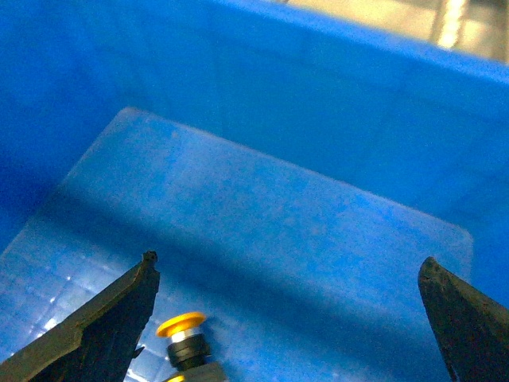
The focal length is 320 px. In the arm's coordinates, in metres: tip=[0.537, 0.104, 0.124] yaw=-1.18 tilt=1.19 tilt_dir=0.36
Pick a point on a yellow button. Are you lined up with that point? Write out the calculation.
Yellow button: at (184, 338)
Where the gripper would land if it went straight down: (251, 374)
Gap right in the image ≈ -0.050 m
Gap up in the image ≈ 0.016 m
Image right, in the arm's axes = (cos(yaw), sin(yaw)) = (cos(-1.18), sin(-1.18)) = (0.381, -0.925)
Image up, in the arm's axes = (-sin(yaw), cos(yaw)) = (0.925, 0.381)
Move = gap right * image right + gap up * image up = -0.050 * (0.381, -0.925) + 0.016 * (0.925, 0.381) = (-0.004, 0.052) m
New position = tip + move = (0.537, 0.104) + (-0.004, 0.052) = (0.533, 0.156) m
Distance to move = sqrt((-0.004)^2 + 0.052^2) = 0.052 m
Lined up (within 0.02 m)? 0.052 >= 0.02, so no
